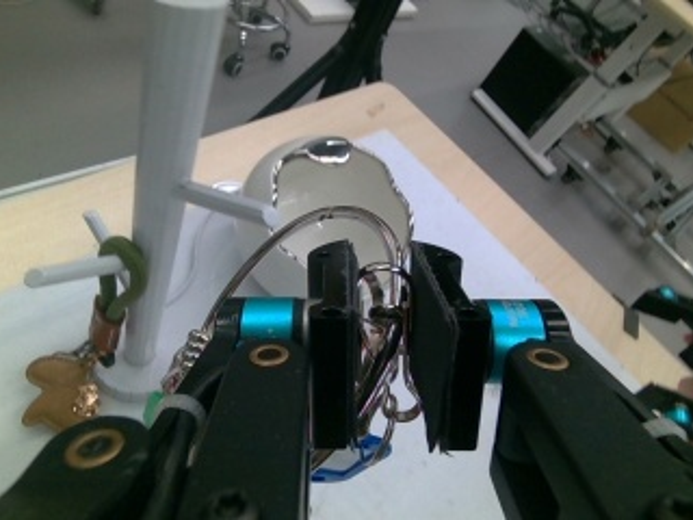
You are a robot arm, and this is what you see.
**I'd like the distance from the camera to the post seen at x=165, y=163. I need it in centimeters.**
15.8 centimeters

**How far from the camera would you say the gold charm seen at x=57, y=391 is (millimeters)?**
273 millimeters

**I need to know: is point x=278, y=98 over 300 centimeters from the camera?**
nope

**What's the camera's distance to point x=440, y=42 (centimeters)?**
230.8 centimeters

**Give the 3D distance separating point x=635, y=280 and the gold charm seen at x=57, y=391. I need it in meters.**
2.000 meters

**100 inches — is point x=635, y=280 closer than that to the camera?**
yep

